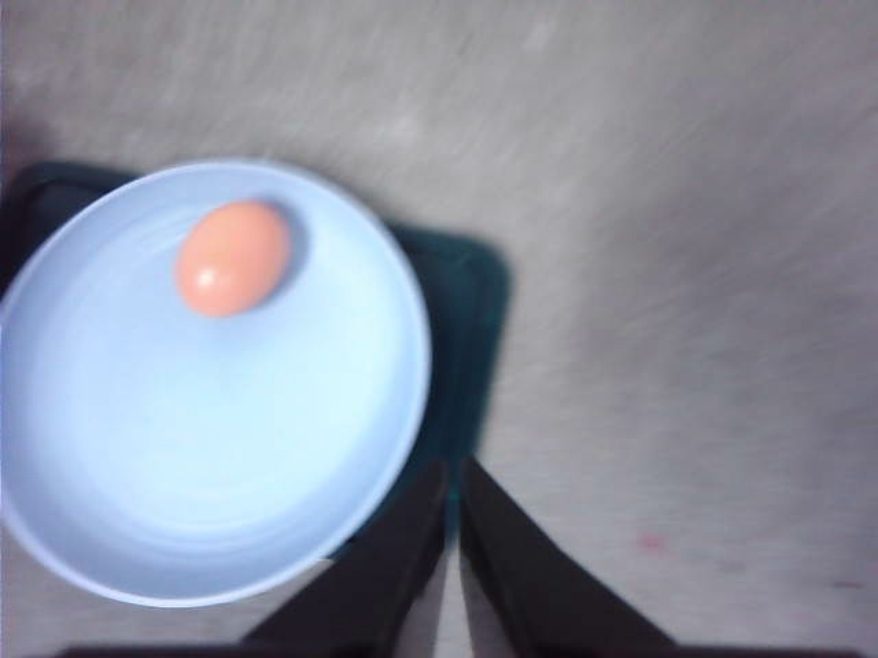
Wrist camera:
**Question:** Is it true that the light-blue plate @ (194,455) is anywhere but the left half of the image?
**Answer:** no

**Question:** Turn this picture through a half turn: is the light-blue plate @ (194,455) then on the left or right of it?
**Answer:** right

